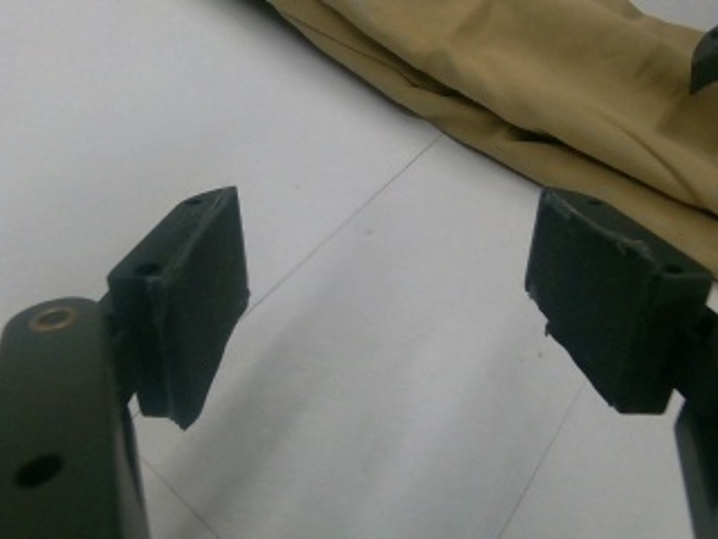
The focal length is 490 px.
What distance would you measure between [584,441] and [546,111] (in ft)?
0.378

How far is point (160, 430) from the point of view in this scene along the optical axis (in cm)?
12.5

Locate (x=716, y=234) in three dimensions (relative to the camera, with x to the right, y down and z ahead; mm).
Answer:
(138, -13, 187)

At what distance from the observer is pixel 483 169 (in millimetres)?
192

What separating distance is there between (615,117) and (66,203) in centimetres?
20.2

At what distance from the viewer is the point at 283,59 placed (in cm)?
20.0

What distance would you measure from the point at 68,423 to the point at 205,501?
0.246 ft

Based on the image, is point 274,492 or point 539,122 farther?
point 539,122

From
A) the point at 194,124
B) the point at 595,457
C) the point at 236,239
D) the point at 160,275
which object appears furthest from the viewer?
the point at 194,124

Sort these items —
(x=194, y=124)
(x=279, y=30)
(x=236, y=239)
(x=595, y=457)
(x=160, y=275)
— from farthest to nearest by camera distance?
(x=279, y=30)
(x=194, y=124)
(x=595, y=457)
(x=236, y=239)
(x=160, y=275)

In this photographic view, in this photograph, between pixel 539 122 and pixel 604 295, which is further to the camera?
pixel 539 122

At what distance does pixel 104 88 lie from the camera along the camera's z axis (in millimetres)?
175

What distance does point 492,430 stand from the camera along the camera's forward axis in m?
0.142

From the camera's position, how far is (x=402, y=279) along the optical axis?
0.161m

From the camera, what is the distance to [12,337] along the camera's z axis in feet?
0.225

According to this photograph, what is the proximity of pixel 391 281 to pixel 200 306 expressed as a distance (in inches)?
3.27

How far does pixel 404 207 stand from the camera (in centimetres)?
17.5

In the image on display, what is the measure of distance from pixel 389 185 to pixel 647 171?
10.0 centimetres

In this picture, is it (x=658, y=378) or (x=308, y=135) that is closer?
(x=658, y=378)

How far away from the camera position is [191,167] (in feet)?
0.545

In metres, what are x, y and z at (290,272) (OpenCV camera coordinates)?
(-0.022, 0.001, 0.154)

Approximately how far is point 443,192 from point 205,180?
0.086 m

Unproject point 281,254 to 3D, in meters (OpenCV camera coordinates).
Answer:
(-0.025, -0.005, 0.156)
